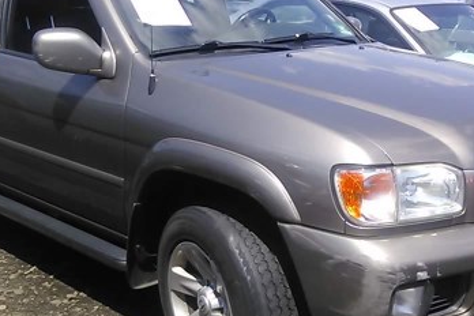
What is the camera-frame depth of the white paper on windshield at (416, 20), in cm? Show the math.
Edge pixels: (393, 11), (439, 28)
Physical size across the view ≈ 39.2 cm
Apparent size = √((439 − 393)² + (28 − 11)²) = 49 px
Focal length ≈ 770 px
Distance from the camera = focal length × physical size / apparent size = 770 × 39.2 / 49 = 616.0 cm
